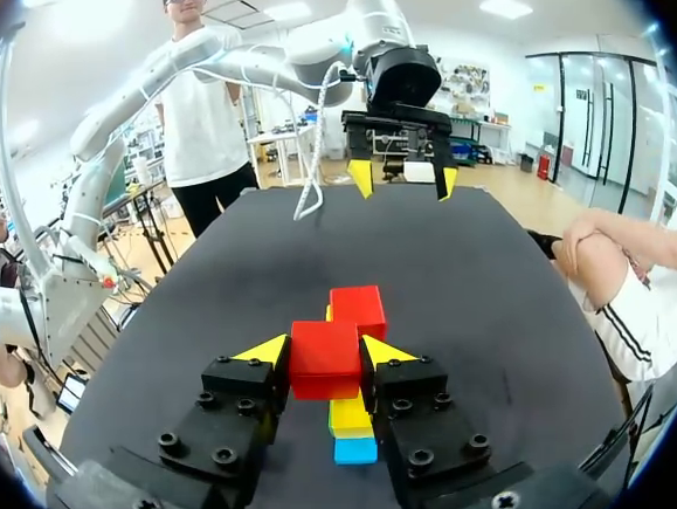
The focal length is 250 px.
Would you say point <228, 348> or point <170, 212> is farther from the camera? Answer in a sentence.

From the camera's viewpoint, the farther of point <228, 348> and point <170, 212> is point <170, 212>.

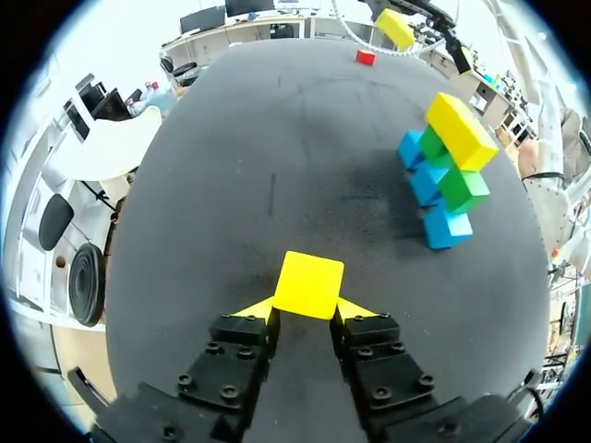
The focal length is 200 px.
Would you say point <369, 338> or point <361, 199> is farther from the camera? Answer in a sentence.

From the camera's viewpoint, the farther of point <369, 338> and point <361, 199> is point <361, 199>.

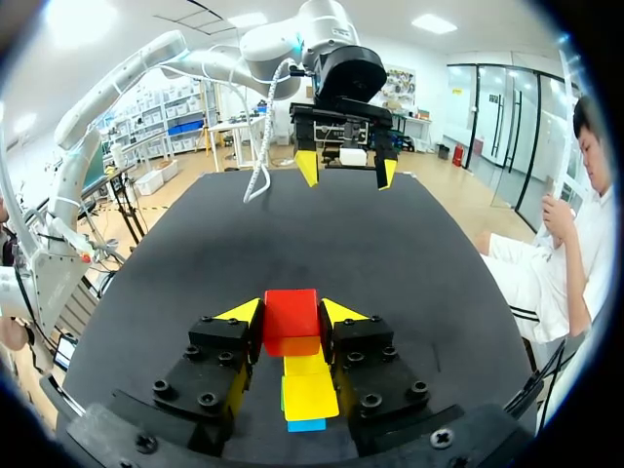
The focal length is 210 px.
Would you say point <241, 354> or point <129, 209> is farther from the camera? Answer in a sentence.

From the camera's viewpoint, the farther of point <241, 354> and point <129, 209> is point <129, 209>.

